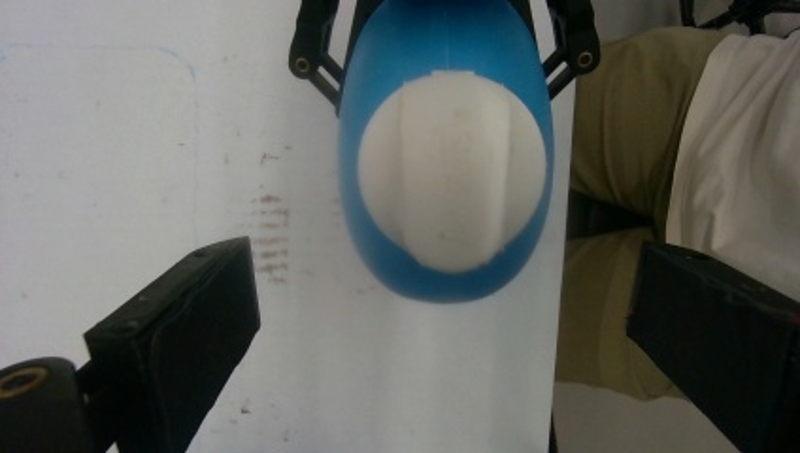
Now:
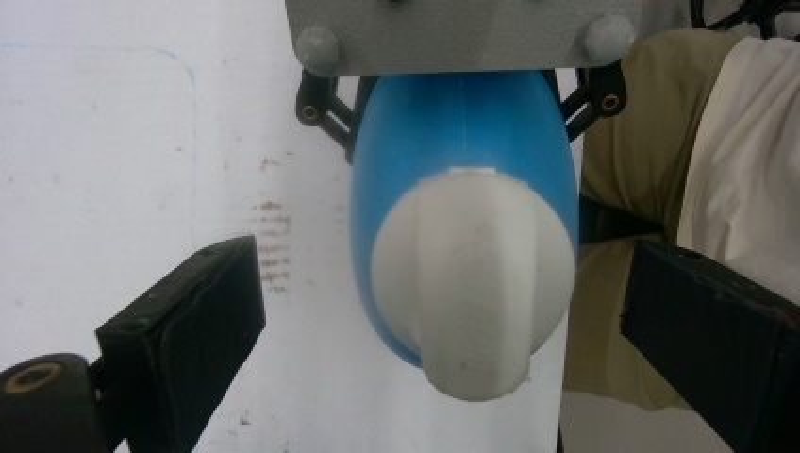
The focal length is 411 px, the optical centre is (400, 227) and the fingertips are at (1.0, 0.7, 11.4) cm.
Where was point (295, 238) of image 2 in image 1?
[294, 230]
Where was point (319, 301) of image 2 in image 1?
[318, 291]
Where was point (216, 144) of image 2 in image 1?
[216, 139]
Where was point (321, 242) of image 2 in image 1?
[319, 234]
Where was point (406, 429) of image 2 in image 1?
[404, 414]
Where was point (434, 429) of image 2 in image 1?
[431, 415]
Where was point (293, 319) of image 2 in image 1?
[292, 310]
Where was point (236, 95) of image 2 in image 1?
[236, 92]
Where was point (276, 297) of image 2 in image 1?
[275, 288]
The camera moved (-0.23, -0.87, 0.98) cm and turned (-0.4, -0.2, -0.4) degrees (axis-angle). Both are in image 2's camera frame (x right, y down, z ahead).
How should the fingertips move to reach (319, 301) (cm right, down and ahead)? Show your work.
Same point in image 1: (318, 291)
Lens distortion: small, but the point shifts too little to triangulate reliably
Estimated depth ≈ 32.5 cm
Right of the camera = (x - centre x) × depth / focal length = (319 - 400) × 32.5 / 411 = -6.4 cm
Down from the camera = (y - centre y) × depth / focal length = (301 - 227) × 32.5 / 411 = 5.9 cm
From the fingertips = (right, down, depth) - fingertips = (-6.4, 5.9, 32.5) - (1.0, 0.7, 11.4) = (-7.4, 5.2, 21.1) cm
Between the fingers? no
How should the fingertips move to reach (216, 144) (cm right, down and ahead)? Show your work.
Same point in image 1: (216, 139)
Lens distortion: small
Corrected for the turn = (216, 139) rotated by (0.4, 0.2, 0.4) degrees = (218, 135)
Parallax in y = 135 - 144 = -9 px, too small to triangulate
Estimated depth ≈ 31.8 cm
Right of the camera = (x - centre x) × depth / focal length = (216 - 400) × 31.8 / 411 = -14.2 cm
Down from the camera = (y - centre y) × depth / focal length = (144 - 227) × 31.8 / 411 = -6.4 cm
From the fingertips = (right, down, depth) - fingertips = (-14.2, -6.4, 31.8) - (1.0, 0.7, 11.4) = (-15.2, -7.1, 20.4) cm
Between the fingers? no
